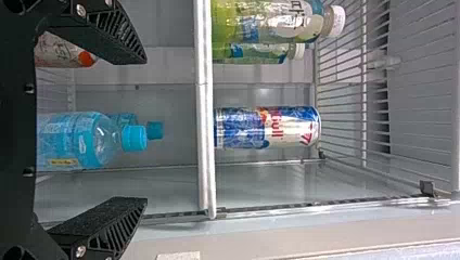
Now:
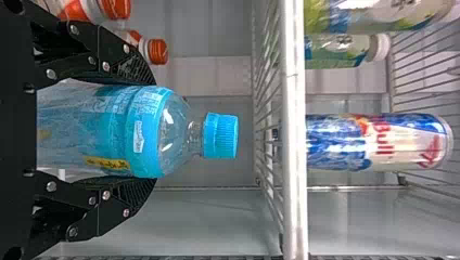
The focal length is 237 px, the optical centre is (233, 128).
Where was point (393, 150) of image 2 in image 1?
[282, 133]
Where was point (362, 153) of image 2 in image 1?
[262, 136]
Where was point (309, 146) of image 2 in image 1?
[224, 132]
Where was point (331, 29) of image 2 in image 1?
[246, 41]
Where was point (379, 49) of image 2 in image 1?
[296, 50]
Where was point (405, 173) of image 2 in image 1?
[323, 149]
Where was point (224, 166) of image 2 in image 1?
[175, 147]
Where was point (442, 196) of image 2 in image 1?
[345, 165]
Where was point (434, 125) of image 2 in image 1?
[312, 115]
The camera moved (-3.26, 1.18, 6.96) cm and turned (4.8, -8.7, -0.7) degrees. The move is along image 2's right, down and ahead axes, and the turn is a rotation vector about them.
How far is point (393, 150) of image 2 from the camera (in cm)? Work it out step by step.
In image 1: (282, 133)
Lens distortion: small
Without the rotation = (282, 133) rotated by (-4.8, 8.7, 0.7) degrees = (321, 155)
Shift in x = 321 - 393 = -72 px
Pixels from centre = 321 - 233 = 88 px
Depth = (focal length × move right - pixels from centre × move ahead) / shift = (237 × (-3.26) - 88 × 6.96) / (-72) = (-772.62 - 612.48) / (-72) = -1385.1 / (-72) = 19.2 cm
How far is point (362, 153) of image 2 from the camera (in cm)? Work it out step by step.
In image 1: (262, 136)
Lens distortion: small
Without the rotation = (262, 136) rotated by (-4.8, 8.7, 0.7) degrees = (300, 157)
Shift in x = 300 - 362 = -62 px
Pixels from centre = 300 - 233 = 67 px
Depth = (focal length × move right - pixels from centre × move ahead) / shift = (237 × (-3.26) - 67 × 6.96) / (-62) = (-772.62 - 466.32) / (-62) = -1238.94 / (-62) = 20.0 cm
